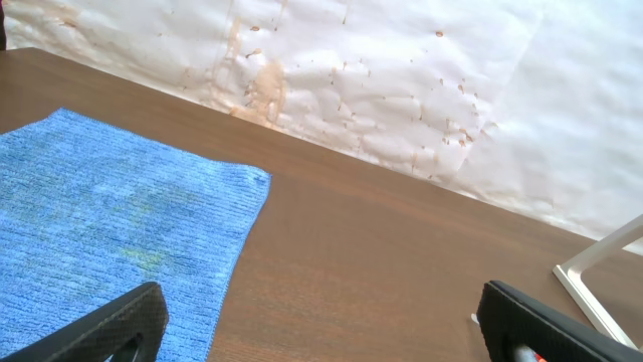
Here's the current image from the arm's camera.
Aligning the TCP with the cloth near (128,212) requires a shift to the left.
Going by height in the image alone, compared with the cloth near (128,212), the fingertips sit lower.
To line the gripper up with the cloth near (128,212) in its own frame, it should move 0.20 m to the left and 0.10 m down.
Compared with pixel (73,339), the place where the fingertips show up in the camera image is higher.
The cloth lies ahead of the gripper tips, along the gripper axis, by 0.19 m.
